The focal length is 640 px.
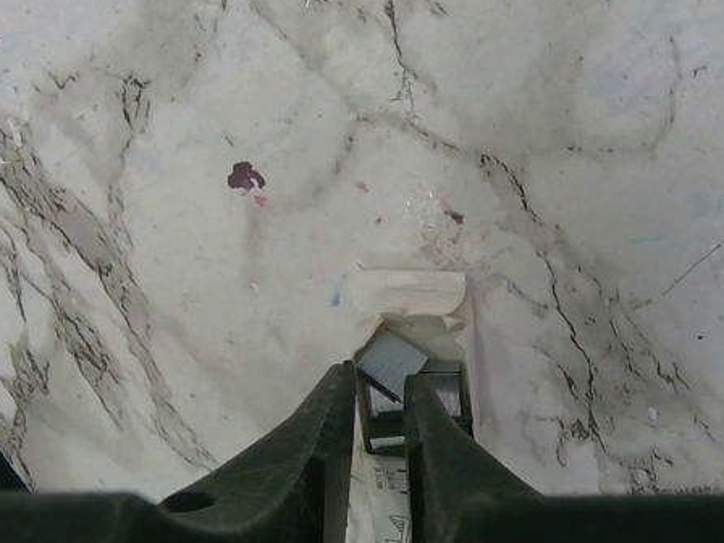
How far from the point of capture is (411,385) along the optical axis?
0.131 metres

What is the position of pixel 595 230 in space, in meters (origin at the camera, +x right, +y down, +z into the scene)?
(0.052, -0.009, 0.138)

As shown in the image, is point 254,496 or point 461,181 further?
point 461,181

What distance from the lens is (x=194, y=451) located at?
19.7 centimetres

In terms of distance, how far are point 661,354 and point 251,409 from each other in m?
0.112

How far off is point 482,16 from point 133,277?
0.115 meters

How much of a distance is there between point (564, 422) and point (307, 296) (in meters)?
0.073

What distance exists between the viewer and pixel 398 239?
153 mm

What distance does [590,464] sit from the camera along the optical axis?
0.157 metres

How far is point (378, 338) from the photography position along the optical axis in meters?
0.160

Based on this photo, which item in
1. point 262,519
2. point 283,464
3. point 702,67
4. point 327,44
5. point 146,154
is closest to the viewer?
point 262,519

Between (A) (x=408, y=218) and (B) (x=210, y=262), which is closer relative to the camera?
(A) (x=408, y=218)

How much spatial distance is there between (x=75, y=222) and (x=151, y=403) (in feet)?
0.190

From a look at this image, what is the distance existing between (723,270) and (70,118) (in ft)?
0.535

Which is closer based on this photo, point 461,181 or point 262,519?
point 262,519

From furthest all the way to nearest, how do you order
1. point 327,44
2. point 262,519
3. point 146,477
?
point 146,477
point 327,44
point 262,519

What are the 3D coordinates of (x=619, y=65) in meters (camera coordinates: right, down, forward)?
(0.052, -0.041, 0.126)

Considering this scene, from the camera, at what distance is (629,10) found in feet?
0.401

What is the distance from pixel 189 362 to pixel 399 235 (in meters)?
0.076

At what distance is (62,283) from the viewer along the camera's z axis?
19.0 centimetres

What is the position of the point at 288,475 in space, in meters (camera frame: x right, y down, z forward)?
(-0.010, 0.028, 0.086)

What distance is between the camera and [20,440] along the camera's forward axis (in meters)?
0.220

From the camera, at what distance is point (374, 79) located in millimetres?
142
